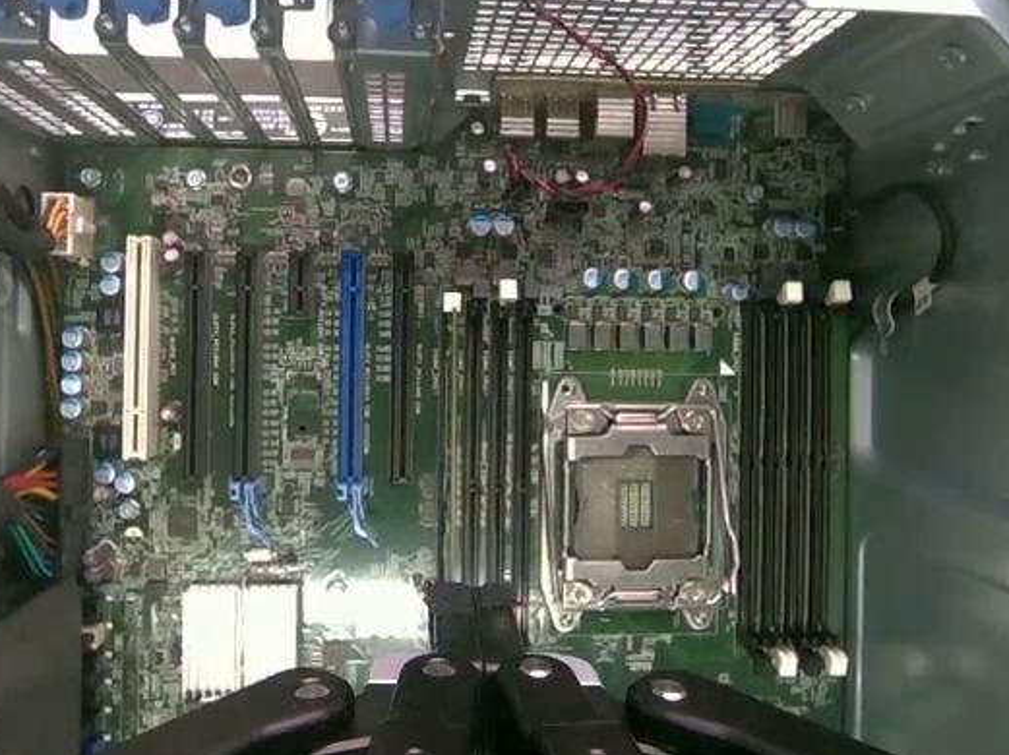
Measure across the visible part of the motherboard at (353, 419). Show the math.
Actual size ≈ 32.1 cm
Edge pixels: (70, 425), (845, 410)
Apparent size = √((845 - 70)² + (425 - 410)²) = 775 px
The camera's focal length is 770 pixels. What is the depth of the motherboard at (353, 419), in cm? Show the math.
Distance = focal length · actual size / apparent size = 770 · 32.1 / 775 = 31.9 cm
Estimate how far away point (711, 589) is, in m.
0.315
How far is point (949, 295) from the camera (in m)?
0.268
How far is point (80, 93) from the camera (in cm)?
24.6
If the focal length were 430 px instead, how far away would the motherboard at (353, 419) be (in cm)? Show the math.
Distance = focal length · actual size / apparent size = 430 · 32.1 / 775 = 17.8 cm
